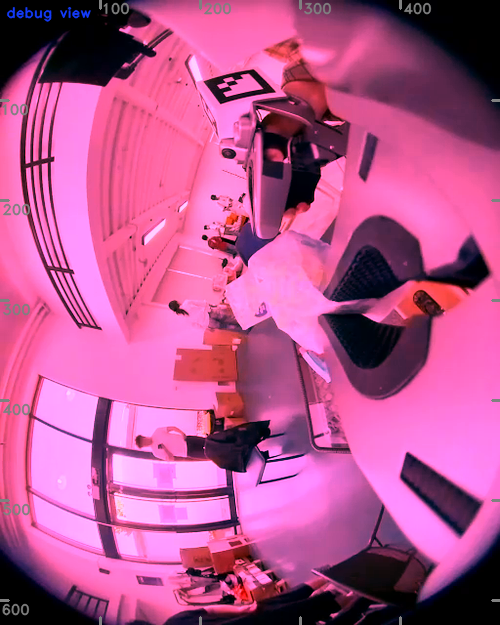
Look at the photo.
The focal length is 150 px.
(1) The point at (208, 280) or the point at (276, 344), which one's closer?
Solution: point at (276, 344)
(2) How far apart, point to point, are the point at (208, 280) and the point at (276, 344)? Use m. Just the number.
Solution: 3.64
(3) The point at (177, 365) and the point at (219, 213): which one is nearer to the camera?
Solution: point at (177, 365)
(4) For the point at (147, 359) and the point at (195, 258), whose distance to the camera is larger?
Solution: point at (195, 258)
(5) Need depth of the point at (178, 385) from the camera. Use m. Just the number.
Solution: 2.52
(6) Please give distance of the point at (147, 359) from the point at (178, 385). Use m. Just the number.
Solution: 0.80
